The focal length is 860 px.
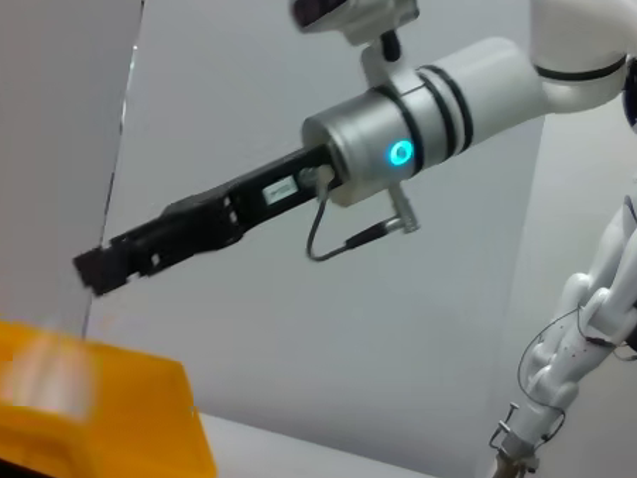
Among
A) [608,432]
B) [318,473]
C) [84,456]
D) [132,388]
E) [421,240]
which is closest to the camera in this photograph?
[84,456]

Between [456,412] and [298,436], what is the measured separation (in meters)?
0.153

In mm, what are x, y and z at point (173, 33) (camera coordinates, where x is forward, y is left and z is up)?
(832, 143, 203)

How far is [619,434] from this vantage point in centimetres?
247.8

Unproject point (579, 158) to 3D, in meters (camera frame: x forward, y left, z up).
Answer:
(2.466, -0.732, 0.228)

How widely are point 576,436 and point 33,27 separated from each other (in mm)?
2188

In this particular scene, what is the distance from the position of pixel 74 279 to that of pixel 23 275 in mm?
97

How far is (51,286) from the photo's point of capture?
78.1cm

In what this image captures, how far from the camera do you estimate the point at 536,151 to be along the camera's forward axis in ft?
2.601

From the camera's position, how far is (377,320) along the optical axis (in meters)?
0.827

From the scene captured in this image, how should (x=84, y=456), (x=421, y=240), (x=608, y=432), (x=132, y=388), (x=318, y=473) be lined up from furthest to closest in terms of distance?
1. (x=608, y=432)
2. (x=421, y=240)
3. (x=318, y=473)
4. (x=132, y=388)
5. (x=84, y=456)

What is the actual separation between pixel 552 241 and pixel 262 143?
5.967ft

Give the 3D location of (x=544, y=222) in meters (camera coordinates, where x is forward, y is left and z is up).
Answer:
(2.496, -0.641, 0.050)

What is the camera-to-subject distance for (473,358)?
81.9 centimetres

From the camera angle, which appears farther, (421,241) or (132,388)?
(421,241)

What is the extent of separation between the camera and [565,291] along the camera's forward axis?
6.887ft

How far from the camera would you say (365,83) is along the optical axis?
31.92 inches

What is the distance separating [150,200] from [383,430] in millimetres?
318

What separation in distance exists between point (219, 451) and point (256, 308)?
0.157 metres

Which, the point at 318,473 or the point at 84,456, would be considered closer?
the point at 84,456

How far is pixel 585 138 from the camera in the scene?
2.459m

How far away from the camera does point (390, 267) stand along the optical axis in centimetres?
82.2

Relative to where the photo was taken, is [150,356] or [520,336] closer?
[150,356]
